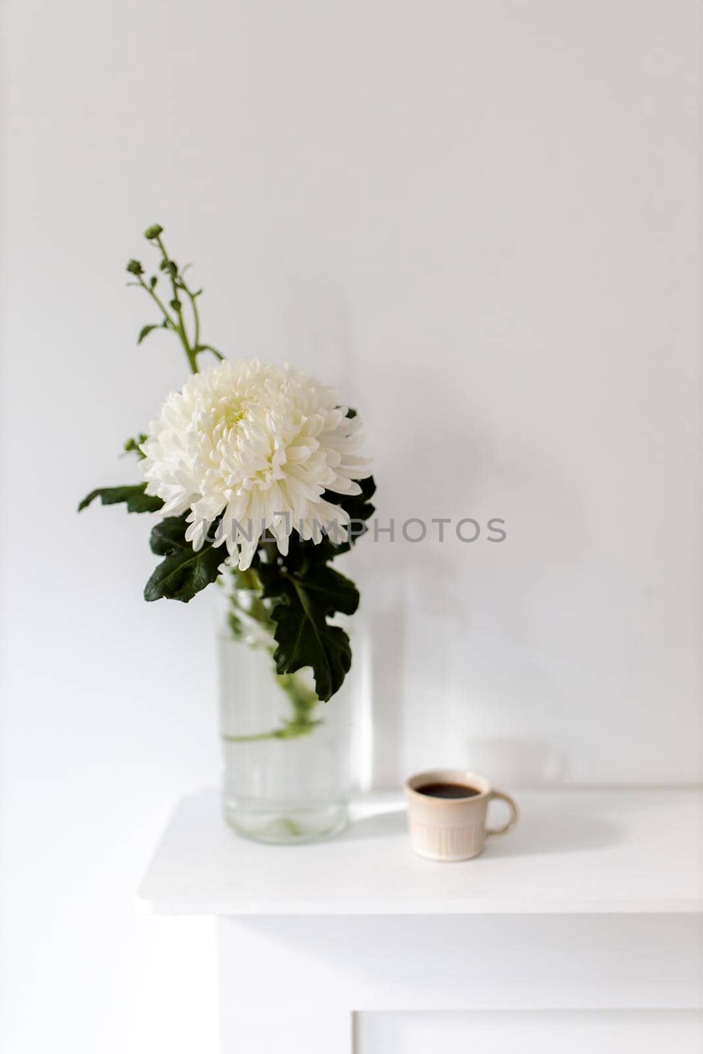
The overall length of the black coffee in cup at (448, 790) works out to 0.055 m.
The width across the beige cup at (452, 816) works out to 0.090 m.
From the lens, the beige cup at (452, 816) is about 1.110 m away.
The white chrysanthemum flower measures 0.173 m across.
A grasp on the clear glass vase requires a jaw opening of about 0.112 m.
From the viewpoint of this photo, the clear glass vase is 1.159 m away.
